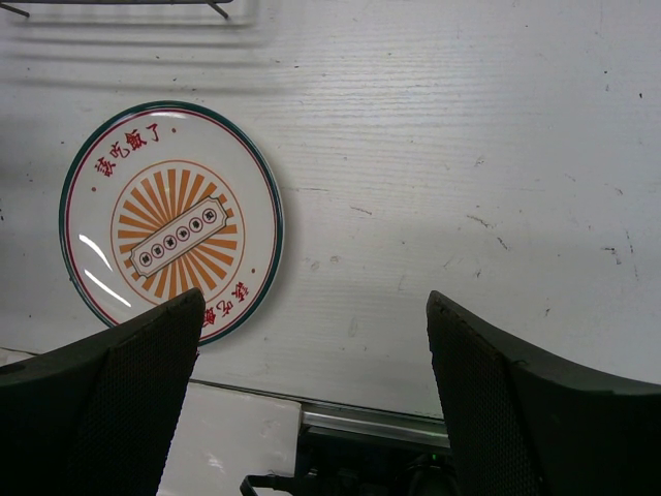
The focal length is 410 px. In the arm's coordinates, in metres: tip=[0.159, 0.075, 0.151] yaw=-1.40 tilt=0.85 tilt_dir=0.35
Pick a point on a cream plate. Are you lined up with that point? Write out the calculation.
Cream plate: at (170, 209)
Going straight down, the gripper lands at: (361, 267)
Gap right in the picture ≈ -0.145 m
Gap up in the picture ≈ 0.041 m
Picture right, in the arm's axes = (cos(yaw), sin(yaw)) = (cos(-1.40), sin(-1.40)) = (0.170, -0.985)
Picture up, in the arm's axes = (-sin(yaw), cos(yaw)) = (0.985, 0.170)
Move = gap right · picture right + gap up · picture up = -0.145 · (0.170, -0.985) + 0.041 · (0.985, 0.170) = (0.016, 0.150) m
New position = tip + move = (0.159, 0.075) + (0.016, 0.150) = (0.175, 0.225) m
Distance to move = √(0.016² + 0.150²) = 0.151 m
Lined up (within 0.02 m)? 0.151 ≥ 0.02, so no
